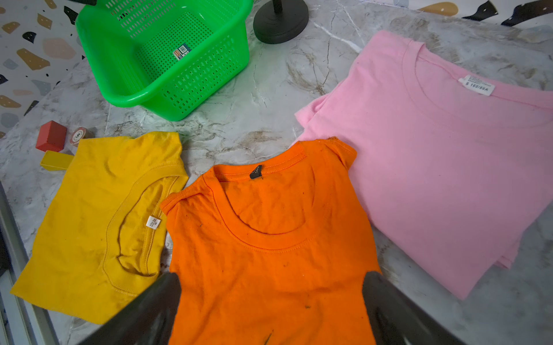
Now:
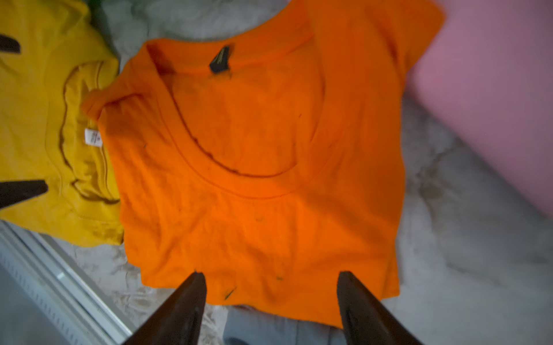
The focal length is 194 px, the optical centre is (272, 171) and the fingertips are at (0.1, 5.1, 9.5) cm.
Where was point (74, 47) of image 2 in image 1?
[167, 167]
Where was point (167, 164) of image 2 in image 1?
[216, 236]
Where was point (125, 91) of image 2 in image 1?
[195, 192]
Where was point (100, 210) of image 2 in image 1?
[133, 283]
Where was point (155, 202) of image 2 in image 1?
[201, 268]
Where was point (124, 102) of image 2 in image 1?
[191, 198]
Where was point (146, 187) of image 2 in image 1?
[197, 256]
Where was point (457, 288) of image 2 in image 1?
out of view
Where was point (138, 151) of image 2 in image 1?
[195, 229]
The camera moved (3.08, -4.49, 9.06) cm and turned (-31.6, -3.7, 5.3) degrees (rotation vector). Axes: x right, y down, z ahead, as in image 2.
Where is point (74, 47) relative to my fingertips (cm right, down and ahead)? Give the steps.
In image 1: (167, 167)
Lens distortion: small
Corrected for the turn = (167, 167) rotated by (31.6, 3.7, -5.3) degrees = (162, 60)
Shift in x = 162 - 74 = 88 px
Pixels from centre = 162 - 272 = -110 px
Depth = (focal length · move right - pixels from centre · move ahead) / shift = (194 · 3.08 - (-110) · 9.06) / 88 = (597.52 - (-996.6)) / 88 = 1594.12 / 88 = 18.1 cm
Right of the camera ≈ -18.5 cm
Down from the camera ≈ -10.8 cm
Offset = (right, down, depth) - fingertips = (-18.5, -10.8, 18.1) - (0.1, 5.1, 9.5) = (-18.6, -15.9, 8.6) cm
If I closed now, would that point be between the fingertips? no
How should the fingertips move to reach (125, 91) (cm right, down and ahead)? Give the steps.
In image 1: (195, 192)
Lens distortion: small
Corrected for the turn = (195, 192) rotated by (31.6, 3.7, -5.3) degrees = (200, 87)
Shift in x = 200 - 125 = 75 px
Pixels from centre = 200 - 272 = -72 px
Depth = (focal length · move right - pixels from centre · move ahead) / shift = (194 · 3.08 - (-72) · 9.06) / 75 = (597.52 - (-652.32)) / 75 = 1249.84 / 75 = 16.7 cm
Right of the camera ≈ -12.7 cm
Down from the camera ≈ -6.4 cm
Offset = (right, down, depth) - fingertips = (-12.7, -6.4, 16.7) - (0.1, 5.1, 9.5) = (-12.8, -11.5, 7.2) cm
If I closed now, would that point be between the fingertips? no
